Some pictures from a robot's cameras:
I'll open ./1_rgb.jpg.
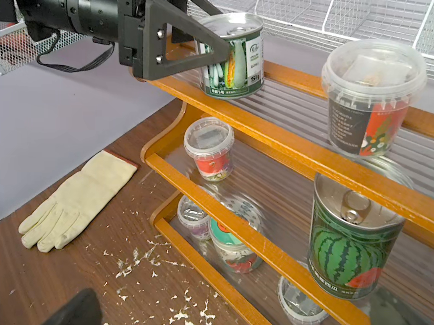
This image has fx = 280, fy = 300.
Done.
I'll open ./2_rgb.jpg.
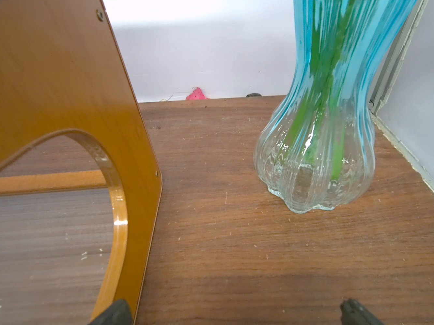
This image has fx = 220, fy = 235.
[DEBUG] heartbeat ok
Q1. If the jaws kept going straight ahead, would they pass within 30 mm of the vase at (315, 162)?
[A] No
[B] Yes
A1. [A]

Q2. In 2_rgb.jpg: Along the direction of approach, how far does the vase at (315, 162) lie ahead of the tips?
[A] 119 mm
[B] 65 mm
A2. [A]

